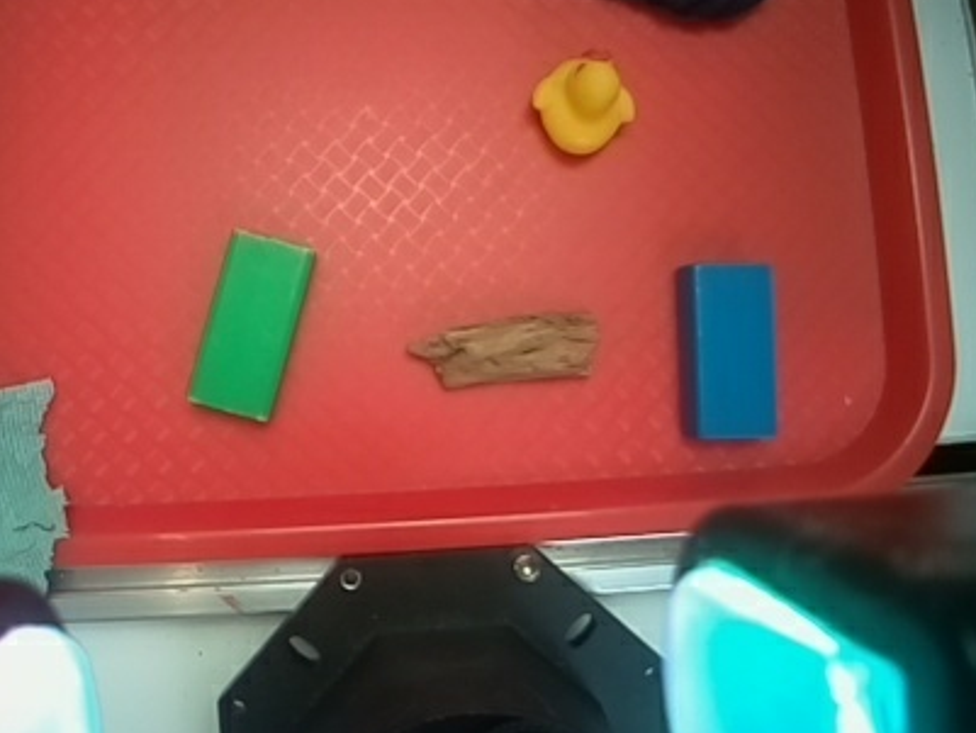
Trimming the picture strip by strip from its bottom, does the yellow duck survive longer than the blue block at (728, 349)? yes
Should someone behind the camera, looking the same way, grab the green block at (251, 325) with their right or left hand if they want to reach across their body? right
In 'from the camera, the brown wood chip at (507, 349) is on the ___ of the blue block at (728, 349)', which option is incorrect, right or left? right
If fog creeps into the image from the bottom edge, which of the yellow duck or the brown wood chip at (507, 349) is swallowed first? the brown wood chip
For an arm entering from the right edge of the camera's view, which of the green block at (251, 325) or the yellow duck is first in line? the yellow duck
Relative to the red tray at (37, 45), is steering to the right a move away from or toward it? away from
